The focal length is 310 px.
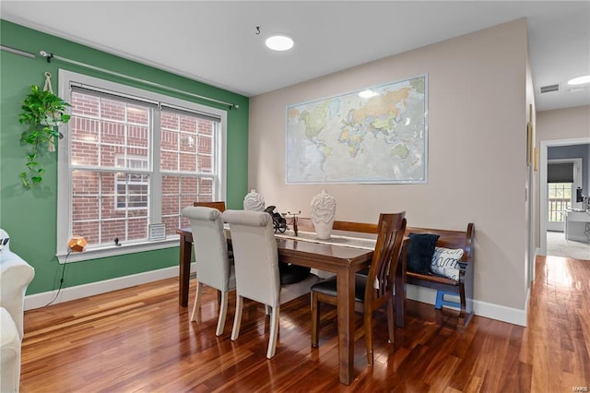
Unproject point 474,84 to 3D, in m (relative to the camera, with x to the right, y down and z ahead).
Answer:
(1.65, -1.03, 2.84)

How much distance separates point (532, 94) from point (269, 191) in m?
3.59

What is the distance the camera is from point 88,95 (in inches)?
128

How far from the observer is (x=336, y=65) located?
363 cm

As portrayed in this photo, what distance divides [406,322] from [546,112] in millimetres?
4836

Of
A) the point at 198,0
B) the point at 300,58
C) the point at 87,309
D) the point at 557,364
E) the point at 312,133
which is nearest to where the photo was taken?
the point at 557,364

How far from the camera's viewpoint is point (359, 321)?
270 centimetres

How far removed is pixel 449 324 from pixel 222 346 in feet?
6.14

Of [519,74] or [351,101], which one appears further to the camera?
[351,101]

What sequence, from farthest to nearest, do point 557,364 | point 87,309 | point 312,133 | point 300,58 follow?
point 312,133
point 300,58
point 87,309
point 557,364

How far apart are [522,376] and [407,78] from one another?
2699 millimetres

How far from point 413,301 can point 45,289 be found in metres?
3.63

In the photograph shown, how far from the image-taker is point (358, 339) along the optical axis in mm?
2367

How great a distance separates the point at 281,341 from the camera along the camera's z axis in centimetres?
230

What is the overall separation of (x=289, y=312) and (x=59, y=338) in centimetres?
180

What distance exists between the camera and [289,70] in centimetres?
380

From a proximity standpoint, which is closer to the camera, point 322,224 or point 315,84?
point 322,224

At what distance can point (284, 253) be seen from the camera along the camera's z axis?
212 cm

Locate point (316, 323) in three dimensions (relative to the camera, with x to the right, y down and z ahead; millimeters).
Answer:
(155, 908, 2207)

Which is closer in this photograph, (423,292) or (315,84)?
(423,292)

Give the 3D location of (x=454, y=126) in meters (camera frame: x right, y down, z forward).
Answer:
(1.53, -0.67, 2.95)

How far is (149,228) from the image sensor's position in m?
3.73

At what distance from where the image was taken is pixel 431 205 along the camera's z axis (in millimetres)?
3082
